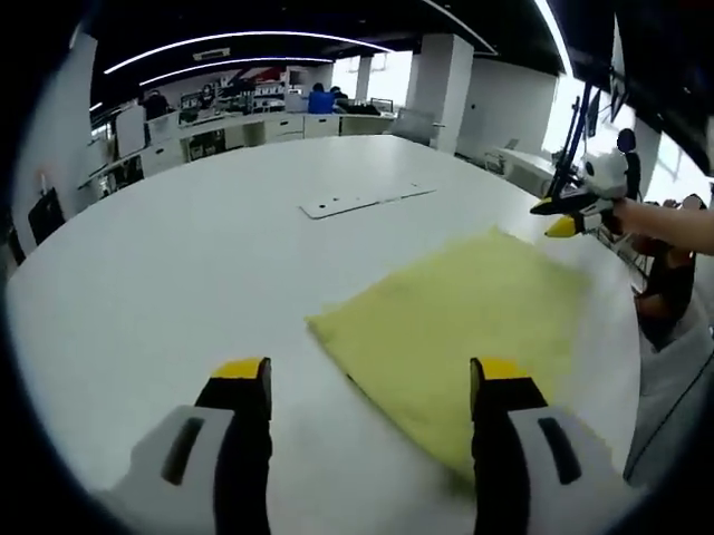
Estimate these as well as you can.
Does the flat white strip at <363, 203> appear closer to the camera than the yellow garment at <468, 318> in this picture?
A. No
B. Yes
A.
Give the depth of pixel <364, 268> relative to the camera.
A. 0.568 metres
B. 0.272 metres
B.
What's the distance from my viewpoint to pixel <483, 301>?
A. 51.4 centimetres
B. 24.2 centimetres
B.
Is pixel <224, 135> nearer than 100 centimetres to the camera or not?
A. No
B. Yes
A.
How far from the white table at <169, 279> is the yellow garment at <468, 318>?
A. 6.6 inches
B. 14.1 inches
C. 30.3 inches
B.
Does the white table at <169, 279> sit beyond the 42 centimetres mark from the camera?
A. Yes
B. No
B.
